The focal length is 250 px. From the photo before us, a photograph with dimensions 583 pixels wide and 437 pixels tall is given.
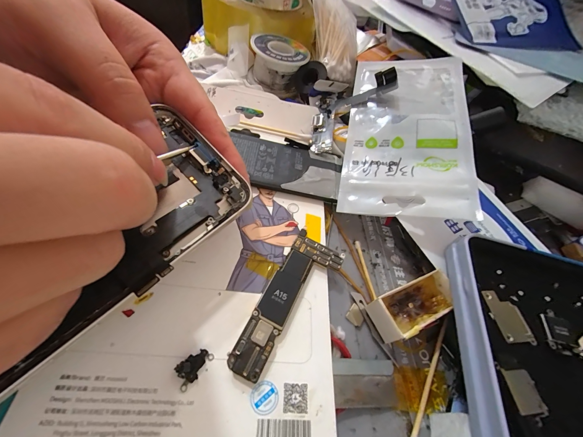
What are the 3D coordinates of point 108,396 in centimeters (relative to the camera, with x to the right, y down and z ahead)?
(-7.0, 6.8, 9.4)

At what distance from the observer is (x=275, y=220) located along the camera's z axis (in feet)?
0.498

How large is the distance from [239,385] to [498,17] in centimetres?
34.5

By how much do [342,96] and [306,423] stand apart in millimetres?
214

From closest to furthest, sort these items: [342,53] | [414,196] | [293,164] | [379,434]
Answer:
[379,434] < [414,196] < [293,164] < [342,53]

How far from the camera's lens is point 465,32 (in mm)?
213

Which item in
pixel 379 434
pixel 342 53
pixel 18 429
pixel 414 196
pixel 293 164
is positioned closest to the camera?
pixel 18 429

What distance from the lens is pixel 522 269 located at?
138 millimetres

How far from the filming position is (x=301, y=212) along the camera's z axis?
0.519 feet

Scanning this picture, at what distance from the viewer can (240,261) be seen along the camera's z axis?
0.439ft

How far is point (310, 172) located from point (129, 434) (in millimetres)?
155

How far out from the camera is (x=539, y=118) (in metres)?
0.178

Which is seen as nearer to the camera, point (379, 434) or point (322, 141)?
point (379, 434)

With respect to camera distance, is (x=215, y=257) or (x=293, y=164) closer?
(x=215, y=257)

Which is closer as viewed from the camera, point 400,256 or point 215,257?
point 215,257

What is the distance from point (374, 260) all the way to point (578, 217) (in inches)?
6.63

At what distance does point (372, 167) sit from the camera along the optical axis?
0.552ft

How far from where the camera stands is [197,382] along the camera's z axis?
0.102m

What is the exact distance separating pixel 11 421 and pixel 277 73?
0.836ft

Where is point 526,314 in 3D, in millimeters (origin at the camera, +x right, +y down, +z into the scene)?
(119, 49, 125)

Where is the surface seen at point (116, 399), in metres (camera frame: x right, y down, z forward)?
(-0.067, 0.069, 0.094)

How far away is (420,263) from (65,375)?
0.619 feet

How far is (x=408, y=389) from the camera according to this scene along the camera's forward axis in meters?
0.124
